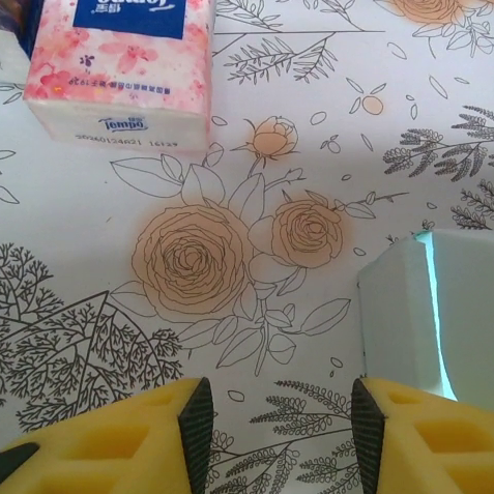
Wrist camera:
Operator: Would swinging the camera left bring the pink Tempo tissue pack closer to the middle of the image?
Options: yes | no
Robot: yes
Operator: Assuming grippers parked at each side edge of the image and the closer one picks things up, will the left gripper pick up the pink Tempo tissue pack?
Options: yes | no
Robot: yes
